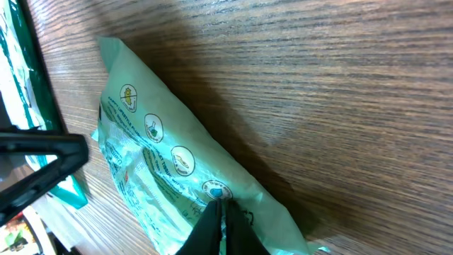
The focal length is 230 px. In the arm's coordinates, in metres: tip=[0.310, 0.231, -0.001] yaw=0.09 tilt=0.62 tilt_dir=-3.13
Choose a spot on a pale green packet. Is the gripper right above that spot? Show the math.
Pale green packet: at (175, 170)
Spot straight below the gripper: (243, 192)
Error right in the picture ≈ -0.021 m
Error up in the picture ≈ 0.015 m
Picture right, in the arm's axes = (cos(yaw), sin(yaw)) = (cos(0.09), sin(0.09)) = (0.996, 0.090)
Picture up, in the arm's axes = (-sin(yaw), cos(yaw)) = (-0.090, 0.996)
Move = error right · picture right + error up · picture up = -0.021 · (0.996, 0.090) + 0.015 · (-0.090, 0.996) = (-0.022, 0.013) m
Target = tip + move = (0.310, 0.231) + (-0.022, 0.013) = (0.288, 0.244) m
Distance to move = √((-0.022)² + 0.013²) = 0.026 m
Lined up (within 0.02 m)? 0.026 ≥ 0.02, so no
